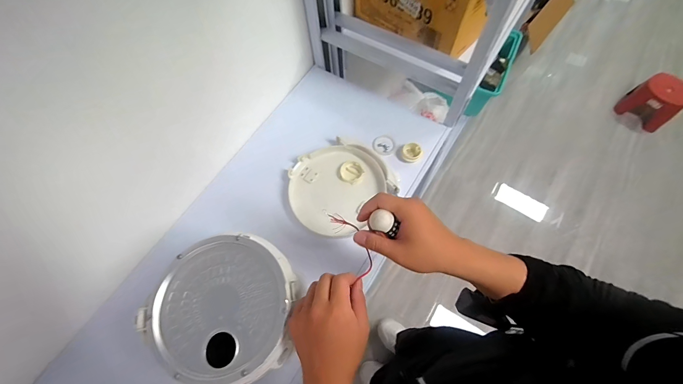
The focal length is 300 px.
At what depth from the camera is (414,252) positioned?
1.150 feet

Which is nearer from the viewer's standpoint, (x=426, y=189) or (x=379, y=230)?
(x=379, y=230)

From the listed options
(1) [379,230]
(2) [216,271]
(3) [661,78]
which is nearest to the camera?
(1) [379,230]

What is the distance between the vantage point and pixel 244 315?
0.401 m

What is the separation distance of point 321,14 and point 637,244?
1.958 m

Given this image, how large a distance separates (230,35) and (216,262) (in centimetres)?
51.5

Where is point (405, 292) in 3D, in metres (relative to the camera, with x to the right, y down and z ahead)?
(0.300, 0.472, 1.413)

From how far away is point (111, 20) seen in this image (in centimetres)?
52.2

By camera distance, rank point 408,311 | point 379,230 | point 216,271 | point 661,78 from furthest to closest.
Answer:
point 661,78
point 408,311
point 216,271
point 379,230

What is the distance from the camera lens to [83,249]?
622 mm

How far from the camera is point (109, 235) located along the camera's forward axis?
0.650 m

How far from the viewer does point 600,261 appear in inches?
65.28

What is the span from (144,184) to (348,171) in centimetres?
45.3

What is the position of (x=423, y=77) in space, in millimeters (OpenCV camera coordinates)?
(191, -266, 700)

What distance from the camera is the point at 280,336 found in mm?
384

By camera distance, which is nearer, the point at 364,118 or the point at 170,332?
the point at 170,332

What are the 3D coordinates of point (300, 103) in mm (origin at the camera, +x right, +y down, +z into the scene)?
(-109, -235, 798)

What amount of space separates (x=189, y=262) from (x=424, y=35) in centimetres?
73.4

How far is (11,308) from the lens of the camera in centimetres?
82.2

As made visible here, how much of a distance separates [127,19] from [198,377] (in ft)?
1.965

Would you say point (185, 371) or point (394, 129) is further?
point (394, 129)

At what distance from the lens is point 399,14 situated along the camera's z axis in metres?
0.766

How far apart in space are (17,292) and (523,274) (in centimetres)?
121.9
